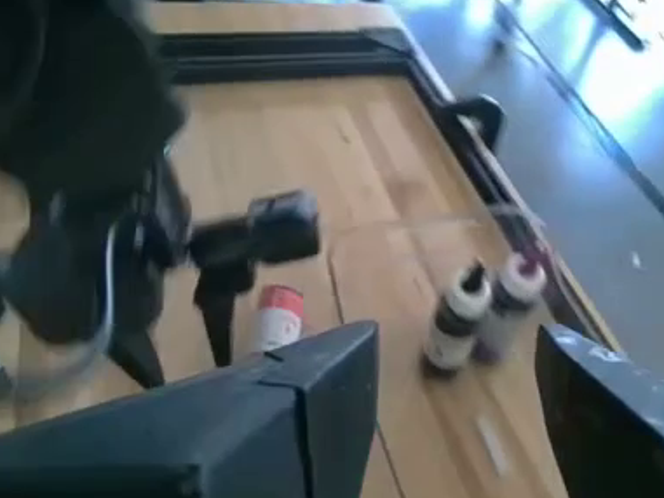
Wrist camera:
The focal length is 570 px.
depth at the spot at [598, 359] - 8 centimetres.
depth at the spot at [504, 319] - 40 centimetres.
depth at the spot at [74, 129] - 19 centimetres.
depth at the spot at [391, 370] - 43 centimetres.
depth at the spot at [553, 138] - 208 centimetres.
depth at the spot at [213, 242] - 29 centimetres.
